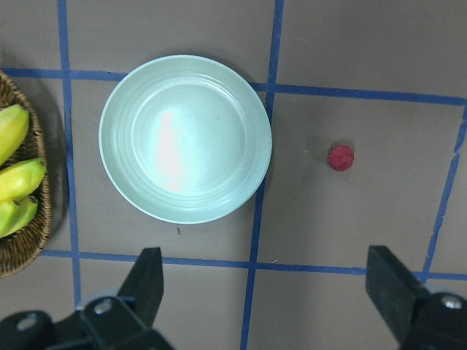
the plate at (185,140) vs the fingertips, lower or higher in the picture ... higher
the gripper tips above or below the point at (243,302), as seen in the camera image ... above
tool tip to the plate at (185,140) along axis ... 26 centimetres
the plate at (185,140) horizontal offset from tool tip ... left by 8 centimetres
